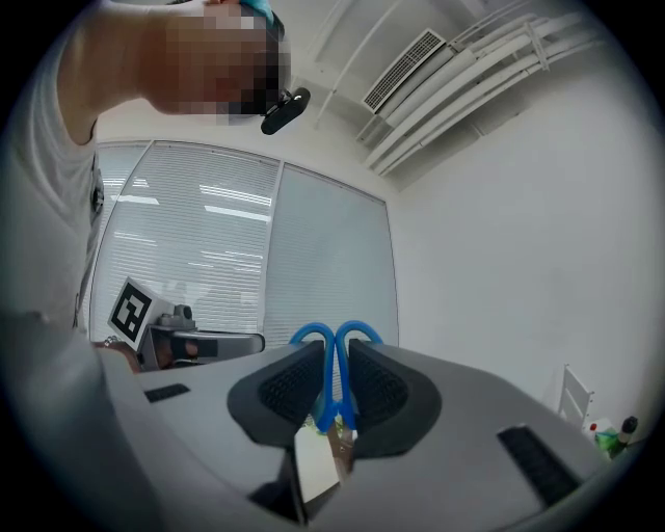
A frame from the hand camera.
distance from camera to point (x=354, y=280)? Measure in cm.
119 centimetres.

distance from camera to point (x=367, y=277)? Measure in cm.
125 centimetres.

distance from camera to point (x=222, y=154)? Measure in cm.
88 centimetres.

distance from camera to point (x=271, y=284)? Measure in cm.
89 centimetres.

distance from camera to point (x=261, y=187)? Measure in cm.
98 centimetres.

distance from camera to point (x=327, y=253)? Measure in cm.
112 centimetres.

